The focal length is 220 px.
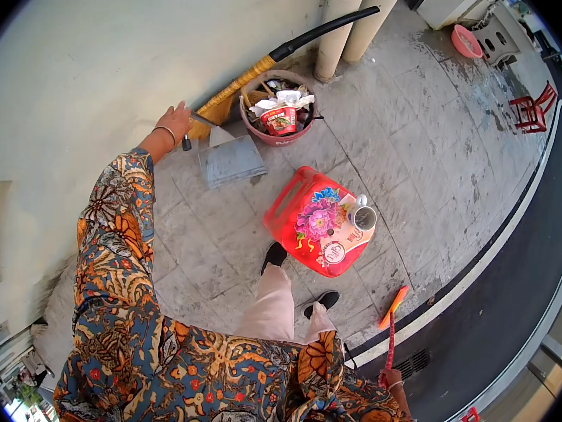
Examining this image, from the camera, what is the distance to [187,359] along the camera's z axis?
0.395 ft

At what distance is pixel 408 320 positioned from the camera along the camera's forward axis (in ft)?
4.534

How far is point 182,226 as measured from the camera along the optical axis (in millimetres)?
1205

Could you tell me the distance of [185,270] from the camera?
1.233 metres

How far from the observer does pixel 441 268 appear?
124.6 centimetres

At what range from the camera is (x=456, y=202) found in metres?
1.177

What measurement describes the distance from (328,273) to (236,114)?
0.853 m

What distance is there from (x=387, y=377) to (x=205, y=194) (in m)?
1.196

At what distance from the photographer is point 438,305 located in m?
1.349

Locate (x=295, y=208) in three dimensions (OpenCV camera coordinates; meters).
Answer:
(0.048, -0.007, 0.731)

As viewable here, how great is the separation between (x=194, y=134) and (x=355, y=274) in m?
1.200

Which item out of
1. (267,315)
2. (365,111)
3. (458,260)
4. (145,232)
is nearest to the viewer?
(145,232)

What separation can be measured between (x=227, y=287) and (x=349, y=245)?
0.849m

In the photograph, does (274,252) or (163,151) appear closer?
(163,151)

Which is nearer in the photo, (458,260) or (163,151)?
(163,151)

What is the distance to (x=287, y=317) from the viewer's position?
0.631m

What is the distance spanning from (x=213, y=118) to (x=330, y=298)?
1.171m

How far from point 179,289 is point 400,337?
1760 millimetres

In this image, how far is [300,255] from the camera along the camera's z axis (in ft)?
2.366

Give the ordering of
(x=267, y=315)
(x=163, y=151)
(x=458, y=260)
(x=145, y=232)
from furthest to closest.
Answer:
(x=458, y=260) → (x=267, y=315) → (x=163, y=151) → (x=145, y=232)

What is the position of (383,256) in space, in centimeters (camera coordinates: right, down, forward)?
(64.1, 27.9, 122.4)

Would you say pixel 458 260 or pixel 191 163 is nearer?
pixel 191 163

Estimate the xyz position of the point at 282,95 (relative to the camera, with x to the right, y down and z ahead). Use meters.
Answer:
(0.007, -0.453, 0.758)
